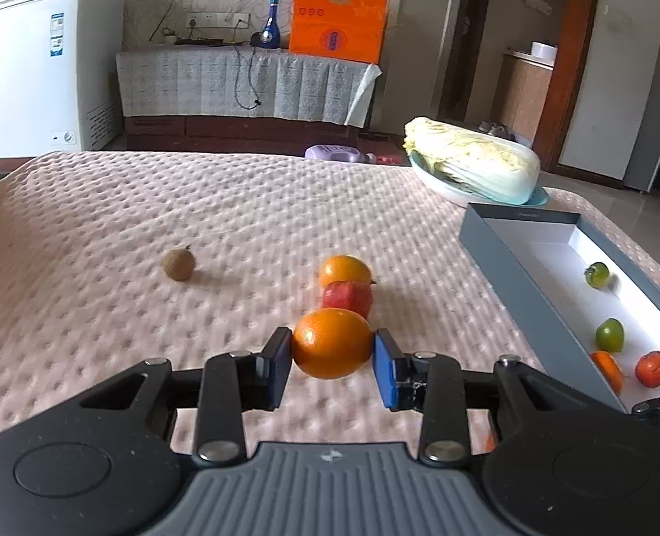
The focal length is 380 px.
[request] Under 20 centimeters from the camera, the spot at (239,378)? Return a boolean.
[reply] true
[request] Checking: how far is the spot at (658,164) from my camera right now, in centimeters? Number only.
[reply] 241.3
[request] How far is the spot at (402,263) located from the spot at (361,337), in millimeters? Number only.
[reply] 204
